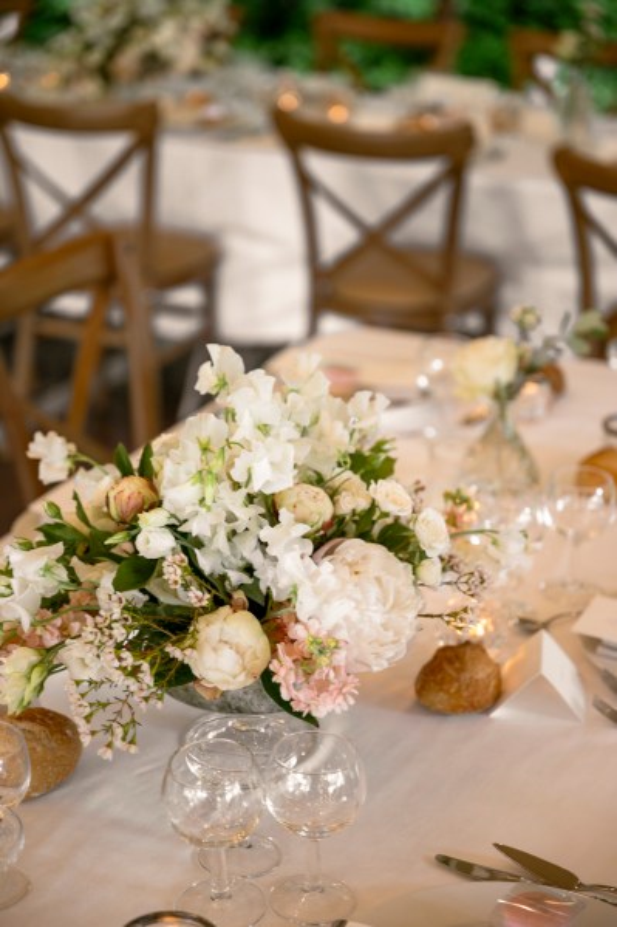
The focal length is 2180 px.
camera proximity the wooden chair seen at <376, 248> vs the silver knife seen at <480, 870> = silver knife
